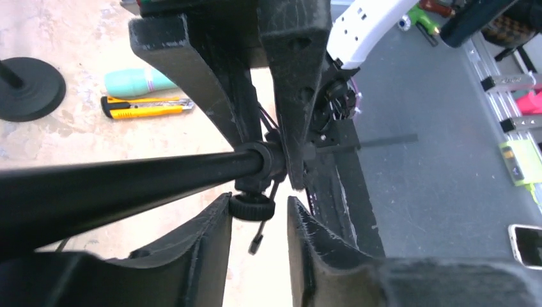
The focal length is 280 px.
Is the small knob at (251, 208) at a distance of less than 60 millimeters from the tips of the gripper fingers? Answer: yes
